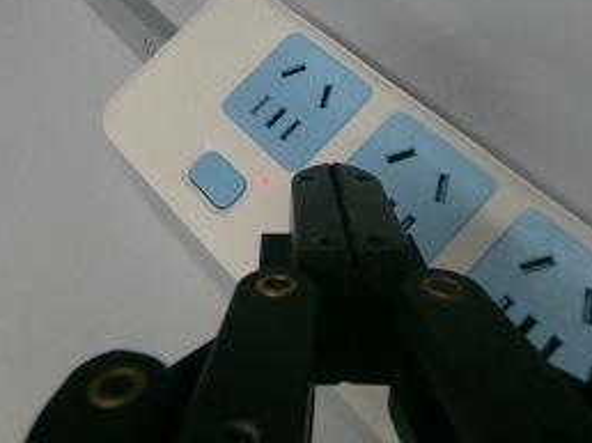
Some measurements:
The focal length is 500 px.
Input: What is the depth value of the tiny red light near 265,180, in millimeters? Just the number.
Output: 141
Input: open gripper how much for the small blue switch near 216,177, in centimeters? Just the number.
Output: 1.1
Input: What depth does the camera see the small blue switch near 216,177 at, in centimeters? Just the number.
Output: 14.5
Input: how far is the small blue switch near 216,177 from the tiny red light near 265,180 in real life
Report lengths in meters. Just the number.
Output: 0.015
